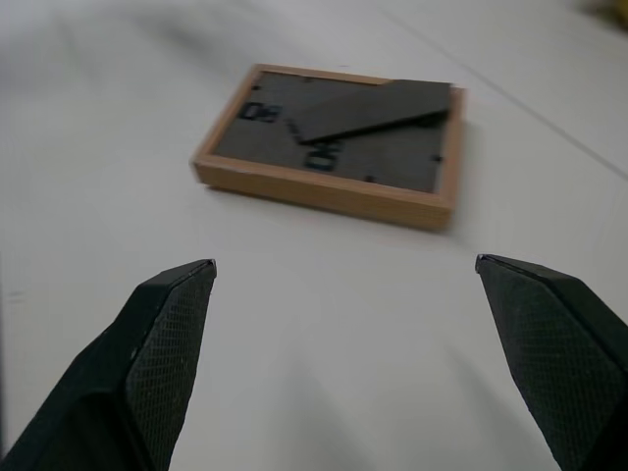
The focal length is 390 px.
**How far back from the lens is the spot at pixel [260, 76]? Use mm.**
Its depth is about 290 mm.

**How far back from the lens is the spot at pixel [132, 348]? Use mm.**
Its depth is about 61 mm.

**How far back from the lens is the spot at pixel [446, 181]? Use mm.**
Its depth is about 211 mm.

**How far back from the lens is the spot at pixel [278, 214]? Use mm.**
Its depth is about 238 mm.

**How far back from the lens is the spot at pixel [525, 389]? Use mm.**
Its depth is about 80 mm.

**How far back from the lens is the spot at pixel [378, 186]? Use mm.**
Its depth is about 213 mm.

